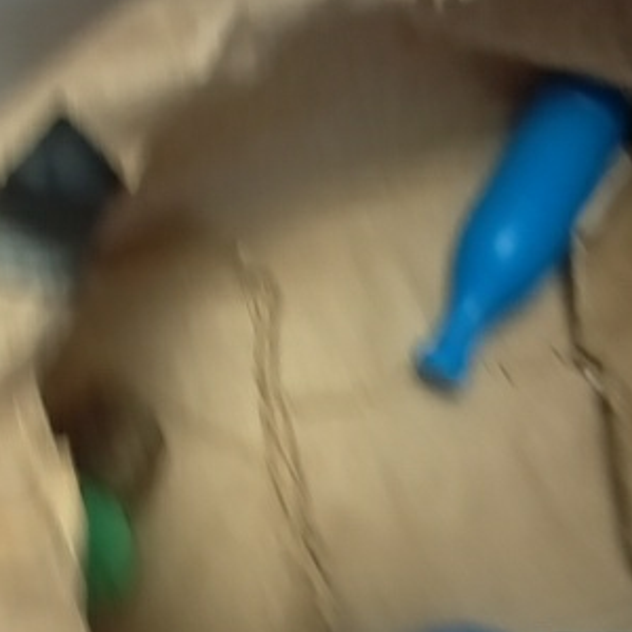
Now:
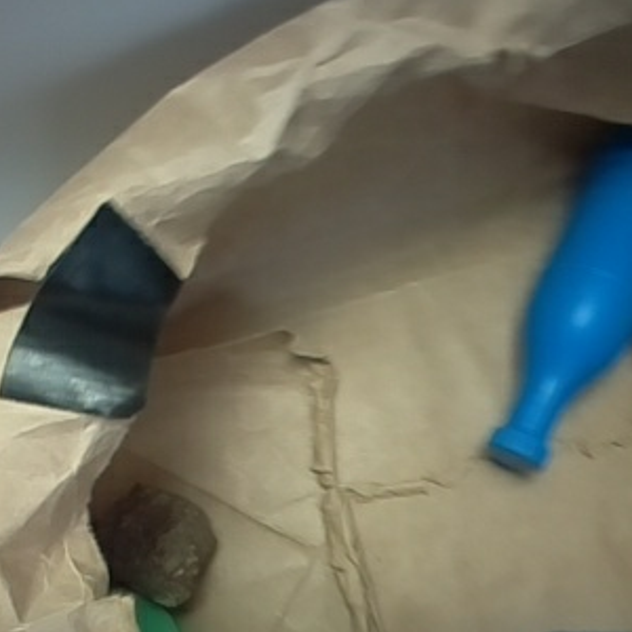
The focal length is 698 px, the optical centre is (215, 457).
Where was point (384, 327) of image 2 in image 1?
[328, 250]
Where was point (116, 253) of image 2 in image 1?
[67, 151]
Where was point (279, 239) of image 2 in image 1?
[233, 162]
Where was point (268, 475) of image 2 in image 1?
[214, 380]
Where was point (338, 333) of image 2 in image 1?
[284, 254]
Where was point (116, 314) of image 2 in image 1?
[64, 204]
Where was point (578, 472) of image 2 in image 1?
[496, 391]
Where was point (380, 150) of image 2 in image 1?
[328, 82]
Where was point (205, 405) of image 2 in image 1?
[159, 315]
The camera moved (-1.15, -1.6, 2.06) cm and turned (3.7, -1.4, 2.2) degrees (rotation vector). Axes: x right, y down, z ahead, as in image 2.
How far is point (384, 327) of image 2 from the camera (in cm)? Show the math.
In image 1: (328, 250)
Lens distortion: small
Without the rotation = (328, 250) rotated by (-3.7, 1.4, -2.2) degrees = (336, 293)
Shift in x = 336 − 384 = -48 px
Pixels from centre = 336 − 215 = 121 px
Depth = (focal length × move right − pixels from centre × move ahead) ÷ shift = (698 × (-1.15) − 121 × 2.06) ÷ (-48) = (-802.7 − 249.26) ÷ (-48) = -1051.96 ÷ (-48) = 21.9 cm
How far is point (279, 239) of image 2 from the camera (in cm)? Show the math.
In image 1: (233, 162)
Lens distortion: small
Without the rotation = (233, 162) rotated by (-3.7, 1.4, -2.2) degrees = (239, 213)
Shift in x = 239 − 279 = -40 px
Pixels from centre = 239 − 215 = 24 px
Depth = (focal length × move right − pixels from centre × move ahead) ÷ shift = (698 × (-1.15) − 24 × 2.06) ÷ (-40) = (-802.7 − 49.44) ÷ (-40) = -852.14 ÷ (-40) = 21.3 cm
